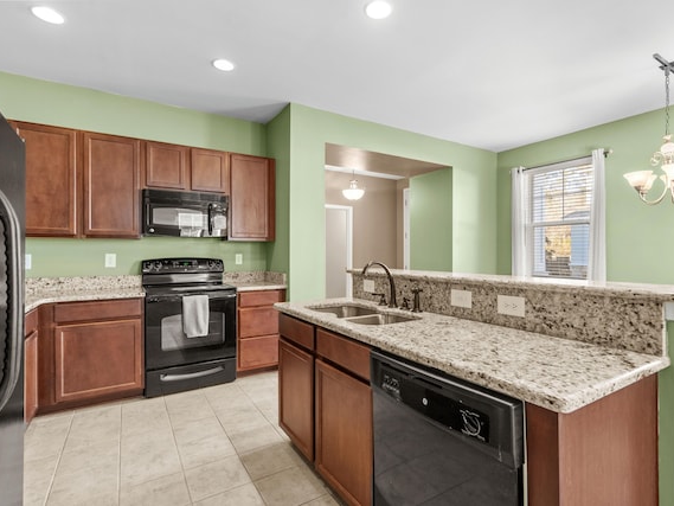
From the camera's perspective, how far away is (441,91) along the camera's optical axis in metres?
3.39

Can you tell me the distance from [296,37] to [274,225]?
1.93 m

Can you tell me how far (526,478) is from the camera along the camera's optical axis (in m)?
0.92

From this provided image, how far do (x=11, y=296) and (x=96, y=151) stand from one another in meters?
2.56

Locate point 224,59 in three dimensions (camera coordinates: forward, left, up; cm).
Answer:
(286, 89, 153)

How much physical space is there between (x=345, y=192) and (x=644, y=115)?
369 centimetres

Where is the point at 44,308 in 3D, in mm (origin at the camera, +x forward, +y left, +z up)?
(2758, 2193, -418)

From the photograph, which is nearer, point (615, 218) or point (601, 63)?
point (601, 63)

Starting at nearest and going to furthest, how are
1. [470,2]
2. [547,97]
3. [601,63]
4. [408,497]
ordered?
[408,497] < [470,2] < [601,63] < [547,97]

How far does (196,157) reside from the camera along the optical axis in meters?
3.59

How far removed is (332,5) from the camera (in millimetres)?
2205

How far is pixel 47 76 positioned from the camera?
313 centimetres

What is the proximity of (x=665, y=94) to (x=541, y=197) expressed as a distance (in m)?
1.77

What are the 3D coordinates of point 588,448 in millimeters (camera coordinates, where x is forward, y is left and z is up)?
(951, -685, -532)

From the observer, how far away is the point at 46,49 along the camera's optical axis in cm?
273

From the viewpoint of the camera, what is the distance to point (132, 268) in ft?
11.7

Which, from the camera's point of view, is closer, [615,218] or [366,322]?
[366,322]

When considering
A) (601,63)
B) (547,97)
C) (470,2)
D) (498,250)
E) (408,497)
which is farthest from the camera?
(498,250)

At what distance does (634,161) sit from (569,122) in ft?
2.68

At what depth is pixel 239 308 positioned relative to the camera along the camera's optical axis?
139 inches

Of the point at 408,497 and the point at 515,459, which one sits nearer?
the point at 515,459

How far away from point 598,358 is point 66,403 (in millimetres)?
3584

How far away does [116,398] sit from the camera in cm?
309
